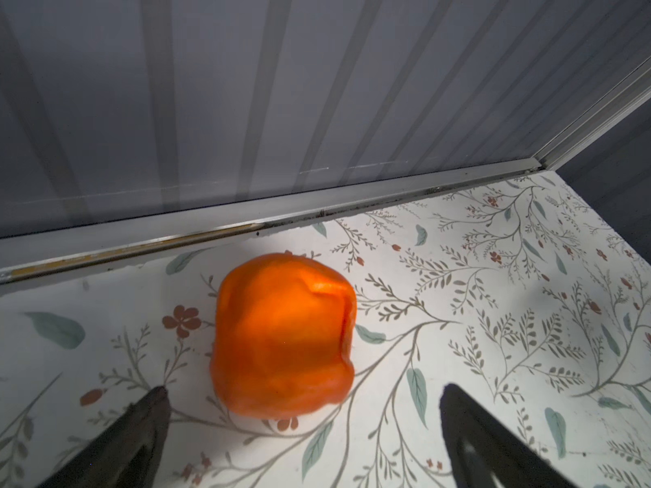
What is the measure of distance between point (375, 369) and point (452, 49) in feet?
0.756

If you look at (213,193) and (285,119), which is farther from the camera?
(213,193)

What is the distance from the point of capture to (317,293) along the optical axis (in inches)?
4.48

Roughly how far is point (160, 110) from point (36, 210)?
9.8 cm

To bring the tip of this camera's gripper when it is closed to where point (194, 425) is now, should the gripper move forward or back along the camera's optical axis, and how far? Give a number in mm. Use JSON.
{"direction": "forward", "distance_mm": 36}

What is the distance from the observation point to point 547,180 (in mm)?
464

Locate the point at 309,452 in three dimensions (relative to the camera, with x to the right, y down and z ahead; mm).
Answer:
(-9, 103, 144)

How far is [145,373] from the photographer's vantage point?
132 millimetres

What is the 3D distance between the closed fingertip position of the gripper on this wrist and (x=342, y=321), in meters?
0.033

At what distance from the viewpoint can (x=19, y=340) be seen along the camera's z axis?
0.387 ft

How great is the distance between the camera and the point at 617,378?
274mm

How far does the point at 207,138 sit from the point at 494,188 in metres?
0.367

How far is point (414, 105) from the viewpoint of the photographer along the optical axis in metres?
0.253

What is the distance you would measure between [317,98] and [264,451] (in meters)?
0.203

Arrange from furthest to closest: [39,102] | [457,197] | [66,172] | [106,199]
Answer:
[457,197], [106,199], [66,172], [39,102]

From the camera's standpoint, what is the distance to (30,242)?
6.07 inches

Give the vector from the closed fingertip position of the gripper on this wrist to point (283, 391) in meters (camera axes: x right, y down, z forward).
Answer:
(-0.007, 0.000, 0.006)

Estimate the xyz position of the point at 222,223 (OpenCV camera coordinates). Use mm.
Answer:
(-83, -15, 214)

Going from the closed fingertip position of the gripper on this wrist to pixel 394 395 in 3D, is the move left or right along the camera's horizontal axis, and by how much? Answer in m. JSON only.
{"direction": "right", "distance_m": 0.052}

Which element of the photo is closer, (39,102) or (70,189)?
(39,102)

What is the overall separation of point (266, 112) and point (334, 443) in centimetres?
19.2

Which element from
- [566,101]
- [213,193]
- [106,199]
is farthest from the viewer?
[566,101]

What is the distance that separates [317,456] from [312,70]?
210 mm

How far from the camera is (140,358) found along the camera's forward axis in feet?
0.440

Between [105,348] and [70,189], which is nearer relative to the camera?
[105,348]

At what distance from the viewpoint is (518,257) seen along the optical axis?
31.9cm

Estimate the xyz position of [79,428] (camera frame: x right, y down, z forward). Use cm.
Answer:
(-10.9, 7.6, 11.2)
